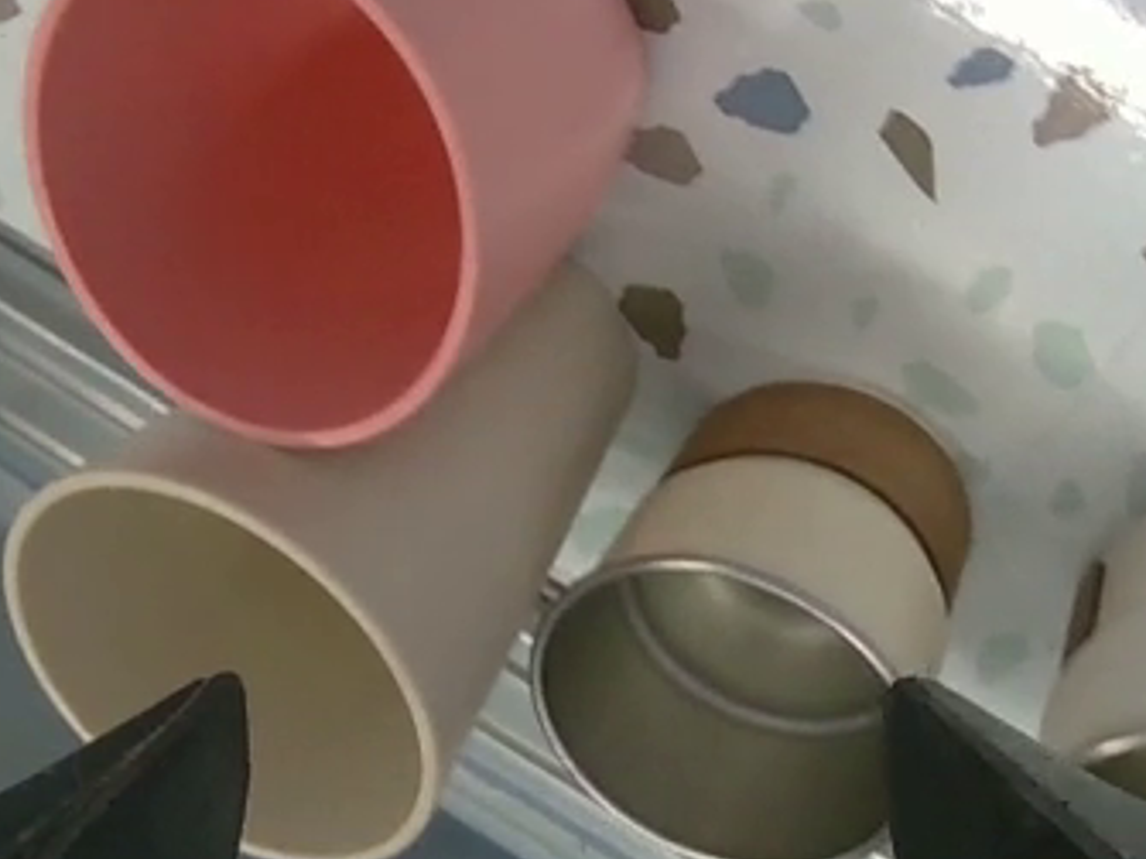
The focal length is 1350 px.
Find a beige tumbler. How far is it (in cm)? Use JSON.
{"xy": [709, 679], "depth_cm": 30.8}
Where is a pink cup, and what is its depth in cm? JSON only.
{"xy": [330, 131], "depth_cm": 24.9}
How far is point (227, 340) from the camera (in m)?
0.224
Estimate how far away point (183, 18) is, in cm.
20.4
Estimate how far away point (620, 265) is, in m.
0.302
